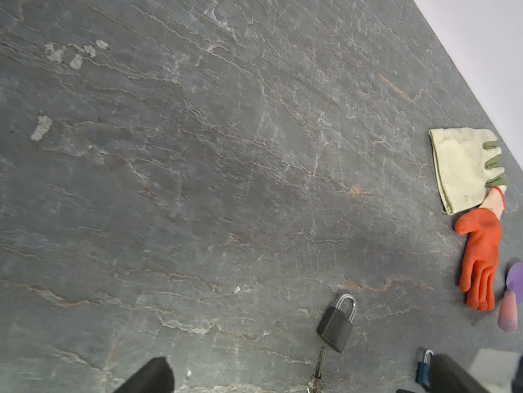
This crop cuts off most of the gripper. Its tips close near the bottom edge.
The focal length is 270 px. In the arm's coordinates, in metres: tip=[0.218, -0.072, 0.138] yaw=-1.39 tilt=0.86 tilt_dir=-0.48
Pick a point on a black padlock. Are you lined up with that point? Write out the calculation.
Black padlock: pixel (335, 326)
Where the gripper would land, going straight down: (188, 321)
Offset right in the picture ~ 0.134 m
Offset up in the picture ~ -0.015 m
Picture right, in the arm's axes = (cos(yaw), sin(yaw)) = (cos(-1.39), sin(-1.39)) = (0.180, -0.984)
Picture up, in the arm's axes = (-sin(yaw), cos(yaw)) = (0.984, 0.180)
Move = offset right * picture right + offset up * picture up = 0.134 * (0.180, -0.984) + (-0.015) * (0.984, 0.180) = (0.009, -0.135) m
New position = tip + move = (0.218, -0.072) + (0.009, -0.135) = (0.227, -0.207) m
Length of the move = sqrt(0.009**2 + (-0.135)**2) = 0.135 m
Lined up (within 0.02 m)? 0.135 >= 0.02, so no
